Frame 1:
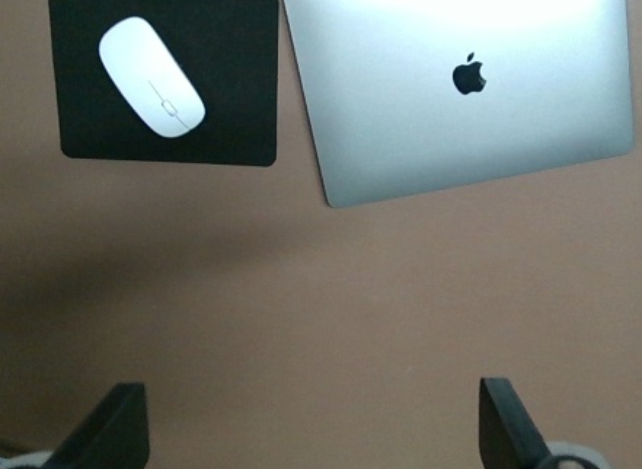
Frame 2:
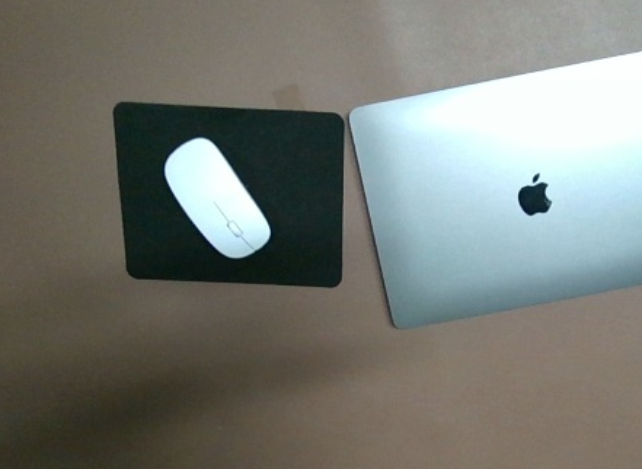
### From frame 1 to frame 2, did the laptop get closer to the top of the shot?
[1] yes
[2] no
2

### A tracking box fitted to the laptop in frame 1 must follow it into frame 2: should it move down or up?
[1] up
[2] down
2

